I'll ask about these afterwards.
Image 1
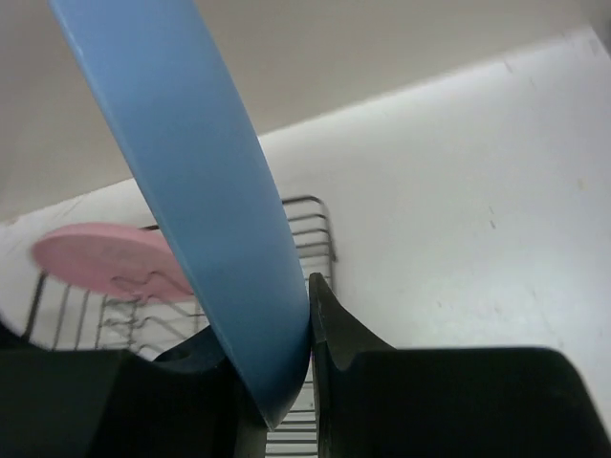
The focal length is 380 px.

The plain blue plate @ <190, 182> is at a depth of 0.074m.
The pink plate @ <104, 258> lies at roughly 0.444m from the camera.
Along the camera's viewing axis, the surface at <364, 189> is 0.504m out.
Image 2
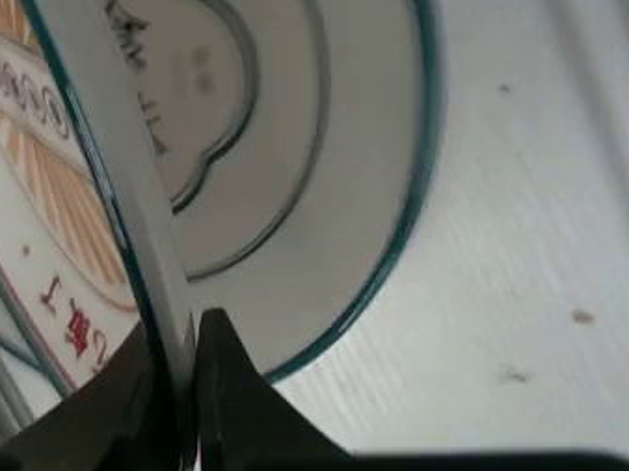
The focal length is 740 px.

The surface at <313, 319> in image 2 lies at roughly 0.244m from the camera.
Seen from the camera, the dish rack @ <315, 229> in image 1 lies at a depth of 0.505m.
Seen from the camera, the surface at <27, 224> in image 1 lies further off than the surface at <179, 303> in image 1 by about 0.187m.
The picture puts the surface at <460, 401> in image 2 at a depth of 0.241m.
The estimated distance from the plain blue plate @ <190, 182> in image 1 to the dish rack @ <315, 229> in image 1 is 0.432m.
